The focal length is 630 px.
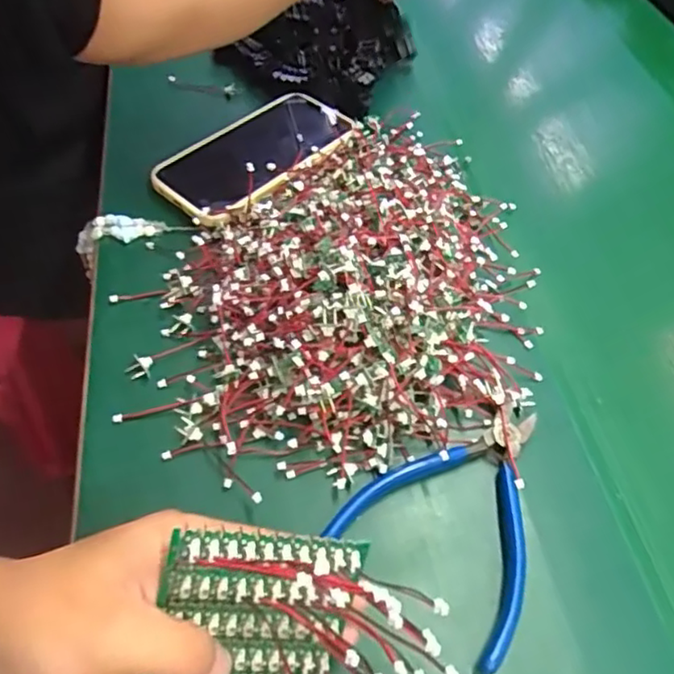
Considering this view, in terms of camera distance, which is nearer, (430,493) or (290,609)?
(290,609)

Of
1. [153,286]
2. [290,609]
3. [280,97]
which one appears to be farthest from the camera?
[280,97]

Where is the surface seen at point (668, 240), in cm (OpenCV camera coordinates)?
(71.3, -20.9, 136.8)

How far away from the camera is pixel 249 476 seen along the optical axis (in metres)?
0.369

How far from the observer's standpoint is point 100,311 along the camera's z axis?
41.5 cm

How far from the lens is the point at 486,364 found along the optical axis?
402 mm

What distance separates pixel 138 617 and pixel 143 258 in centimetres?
26.7

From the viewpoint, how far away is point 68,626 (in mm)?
250

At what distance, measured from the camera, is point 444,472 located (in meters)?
0.381

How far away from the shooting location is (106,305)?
1.377ft

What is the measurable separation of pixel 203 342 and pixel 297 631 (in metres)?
0.188

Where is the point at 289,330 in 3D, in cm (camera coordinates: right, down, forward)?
(-2.9, -0.5, 38.5)

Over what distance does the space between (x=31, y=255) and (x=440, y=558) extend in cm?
57.8

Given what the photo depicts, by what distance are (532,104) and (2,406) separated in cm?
116.6

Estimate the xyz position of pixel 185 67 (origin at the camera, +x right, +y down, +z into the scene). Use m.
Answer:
(-0.139, -0.247, 0.558)

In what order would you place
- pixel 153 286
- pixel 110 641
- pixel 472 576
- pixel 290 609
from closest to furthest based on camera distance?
pixel 110 641 < pixel 290 609 < pixel 472 576 < pixel 153 286

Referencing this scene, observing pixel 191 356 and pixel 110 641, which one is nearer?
pixel 110 641

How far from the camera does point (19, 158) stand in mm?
599

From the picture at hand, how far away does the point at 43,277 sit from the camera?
73.5 centimetres

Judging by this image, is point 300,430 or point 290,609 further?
point 300,430

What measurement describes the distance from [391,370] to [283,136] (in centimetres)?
25.5

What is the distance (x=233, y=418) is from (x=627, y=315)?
131.5 centimetres

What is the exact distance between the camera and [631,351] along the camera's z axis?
1494mm
